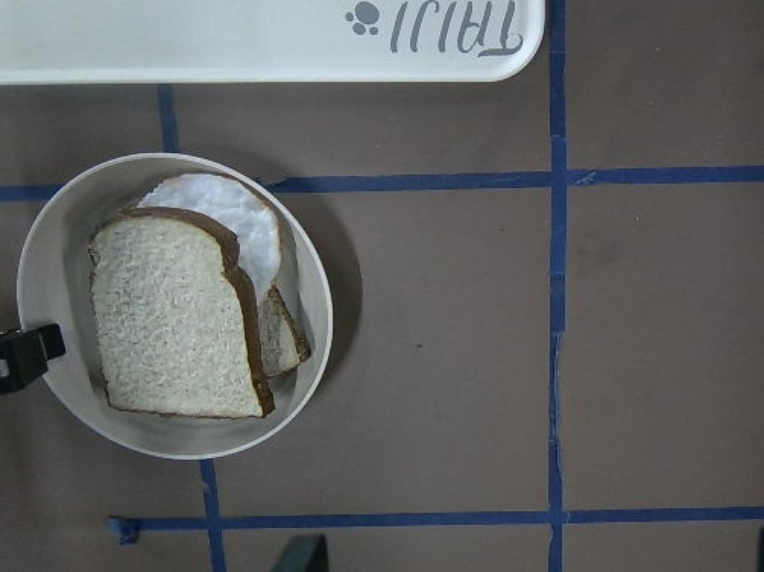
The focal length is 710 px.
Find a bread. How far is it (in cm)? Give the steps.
Location: (173, 301)
Edges: (162, 208), (191, 416)
Span in the image = sqrt((191 - 162)^2 + (416 - 208)^2) = 210 px
True span ≈ 13.5 cm
Distance = focal length * true span / span in the image = 710 * 13.5 / 210 = 45.6 cm
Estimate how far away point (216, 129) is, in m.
0.445
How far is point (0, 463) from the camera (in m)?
0.496
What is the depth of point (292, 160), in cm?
44.8
